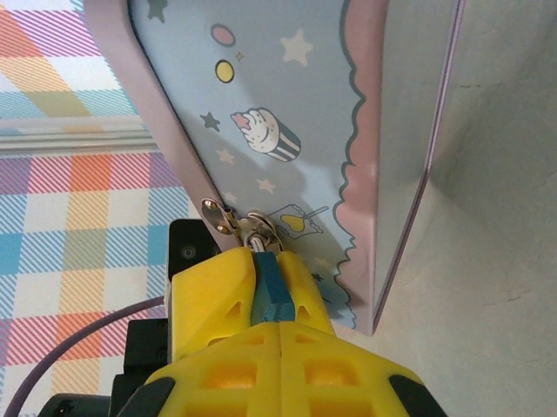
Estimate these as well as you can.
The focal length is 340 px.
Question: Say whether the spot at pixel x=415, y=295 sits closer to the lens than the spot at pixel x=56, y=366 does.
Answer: Yep

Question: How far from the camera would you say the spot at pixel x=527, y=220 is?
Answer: Approximately 0.153 metres

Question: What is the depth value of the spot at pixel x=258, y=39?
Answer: Approximately 0.071 metres

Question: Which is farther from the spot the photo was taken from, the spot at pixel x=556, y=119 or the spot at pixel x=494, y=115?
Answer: The spot at pixel x=494, y=115

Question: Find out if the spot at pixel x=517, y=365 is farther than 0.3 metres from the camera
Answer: Nope

